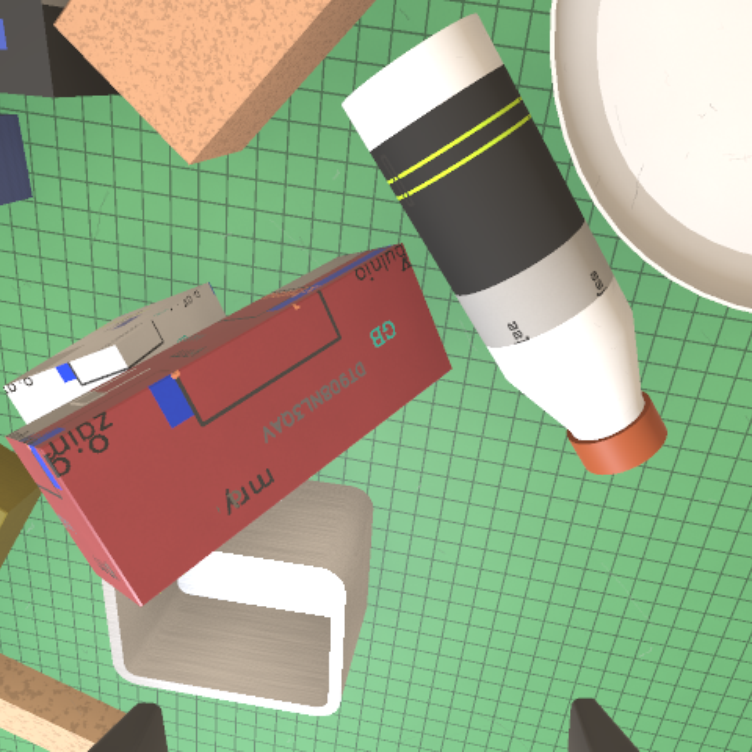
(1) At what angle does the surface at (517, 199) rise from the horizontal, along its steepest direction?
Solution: 26 degrees
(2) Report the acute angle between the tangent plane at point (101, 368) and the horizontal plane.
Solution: 0 degrees
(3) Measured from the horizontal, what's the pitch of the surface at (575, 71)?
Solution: 44 degrees
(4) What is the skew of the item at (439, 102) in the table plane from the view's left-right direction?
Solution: 57 degrees
